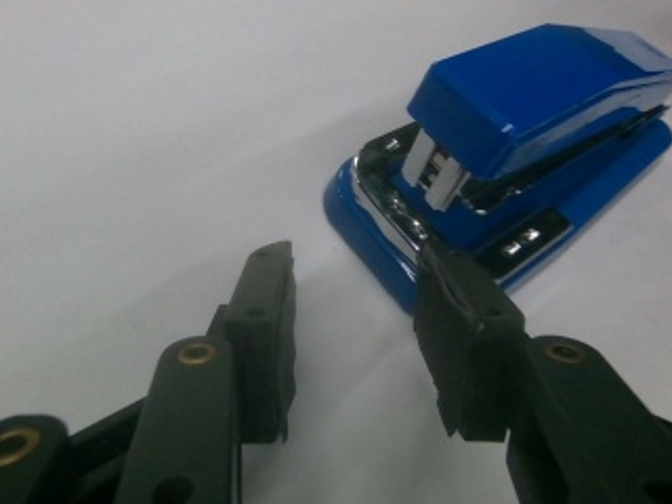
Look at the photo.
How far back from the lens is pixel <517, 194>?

12.2cm

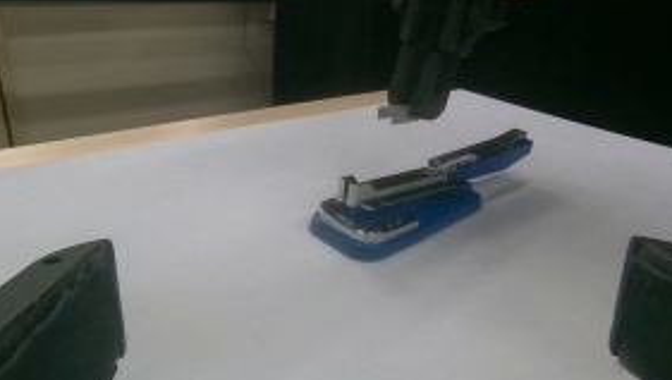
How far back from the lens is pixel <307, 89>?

129.3cm

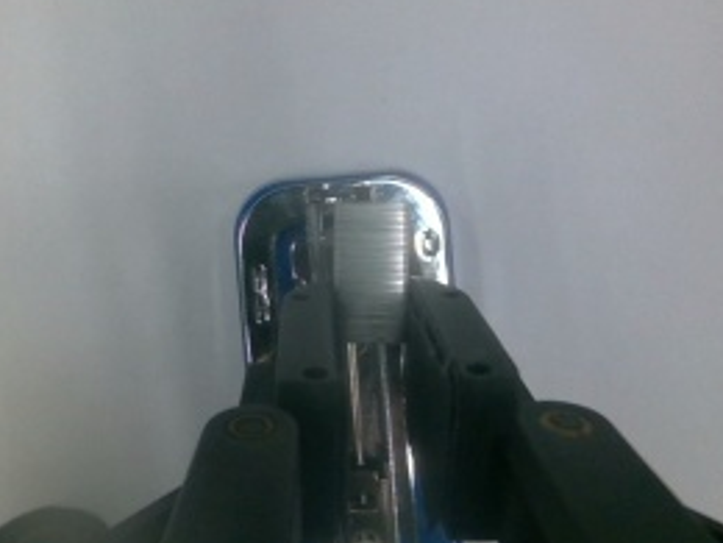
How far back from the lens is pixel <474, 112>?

17.1cm

